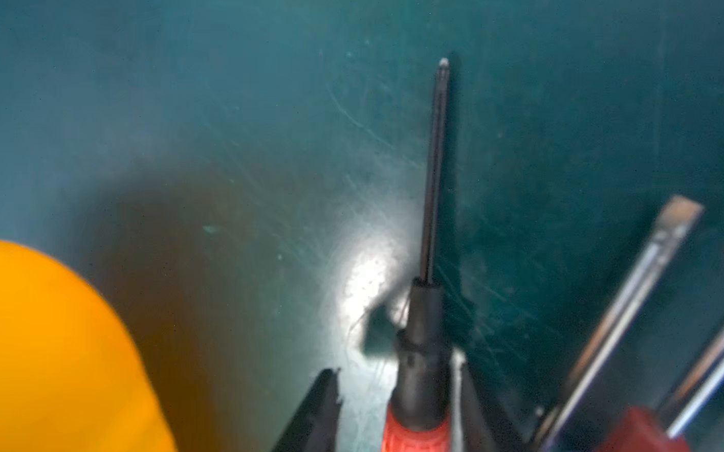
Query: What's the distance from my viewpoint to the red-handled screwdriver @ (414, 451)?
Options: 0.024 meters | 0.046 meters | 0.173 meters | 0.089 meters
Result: 0.089 meters
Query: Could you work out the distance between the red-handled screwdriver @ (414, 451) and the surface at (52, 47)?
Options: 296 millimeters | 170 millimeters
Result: 170 millimeters
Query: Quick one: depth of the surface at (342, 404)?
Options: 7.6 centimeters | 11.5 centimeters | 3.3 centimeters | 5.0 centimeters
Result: 11.5 centimeters
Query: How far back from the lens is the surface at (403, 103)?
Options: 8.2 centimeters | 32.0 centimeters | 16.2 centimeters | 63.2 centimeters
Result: 8.2 centimeters
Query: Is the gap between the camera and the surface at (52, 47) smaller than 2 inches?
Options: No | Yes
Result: No
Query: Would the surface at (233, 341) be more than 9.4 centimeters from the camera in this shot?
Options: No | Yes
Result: Yes
